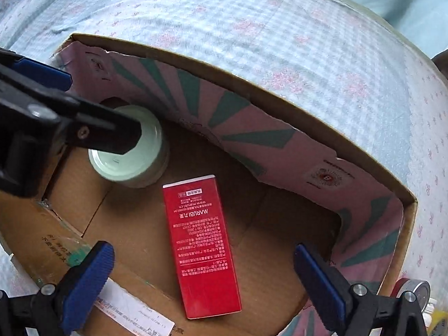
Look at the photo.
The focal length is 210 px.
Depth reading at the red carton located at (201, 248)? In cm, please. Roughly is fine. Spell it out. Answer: Fourteen centimetres
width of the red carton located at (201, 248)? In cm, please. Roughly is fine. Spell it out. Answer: Four centimetres
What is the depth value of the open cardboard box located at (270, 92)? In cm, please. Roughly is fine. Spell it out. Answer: Ten centimetres
